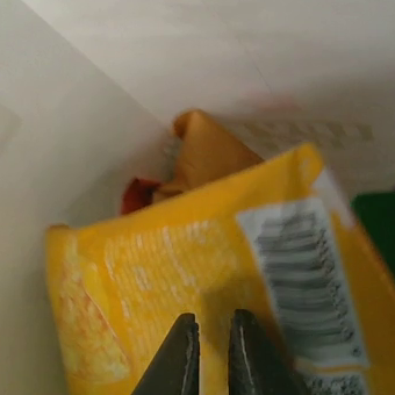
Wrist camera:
[request] How far back from the lens is the orange packet at <207, 152>?
[reply] 19.7 cm
[request] How far back from the lens is the paper bag at <4, 181>?
[reply] 15.4 cm
[request] How far back from the lens is the yellow packet at <178, 286>?
[reply] 12.5 cm
[request] How far back from the lens is the surface at <130, 310>?
[reply] 13.3 cm
[request] How far back from the lens is the surface at <186, 64>?
[reply] 15.2 cm
[request] How far back from the lens is the surface at <246, 123>?
[reply] 18.9 cm
[request] Estimate how far from the lens the surface at <157, 174> is.
[reply] 22.0 cm
[request] how far away is the orange packet at <207, 152> from the yellow packet at <178, 286>
[reply] 8.5 cm
